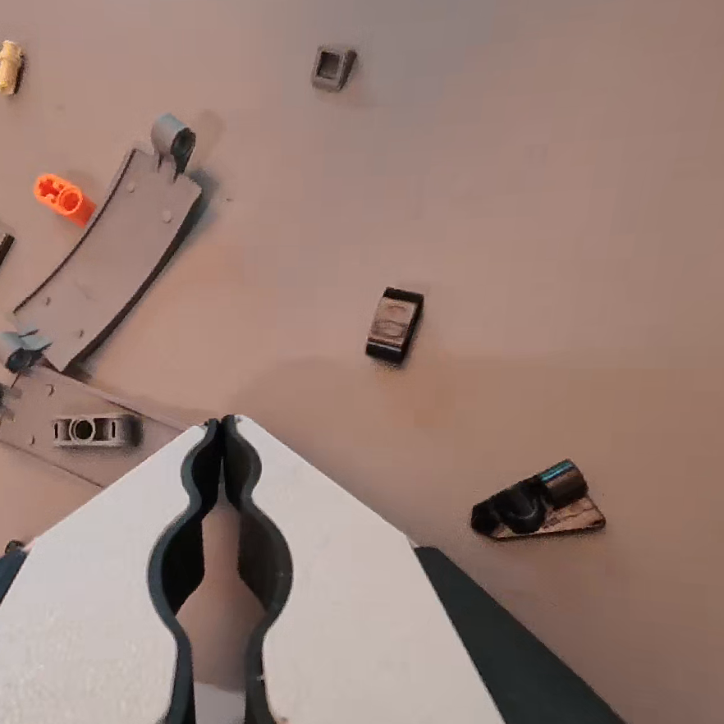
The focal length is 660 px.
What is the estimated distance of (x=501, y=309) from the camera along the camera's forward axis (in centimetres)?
15.4

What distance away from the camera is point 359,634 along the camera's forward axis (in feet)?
0.255

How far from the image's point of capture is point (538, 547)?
140 millimetres

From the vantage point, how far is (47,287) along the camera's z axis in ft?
0.548

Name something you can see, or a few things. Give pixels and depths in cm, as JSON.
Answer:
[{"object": "grey table", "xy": [629, 130], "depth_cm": 16.0}, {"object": "orange connector", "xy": [63, 196], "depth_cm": 16.7}, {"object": "flat grey panel", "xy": [75, 428], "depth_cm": 15.4}, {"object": "curved grey panel", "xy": [119, 250], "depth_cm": 16.5}]

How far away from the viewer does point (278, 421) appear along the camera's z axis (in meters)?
0.153

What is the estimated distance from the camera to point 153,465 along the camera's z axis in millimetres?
108

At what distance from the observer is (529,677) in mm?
75

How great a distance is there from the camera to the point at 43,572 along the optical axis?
0.079 metres
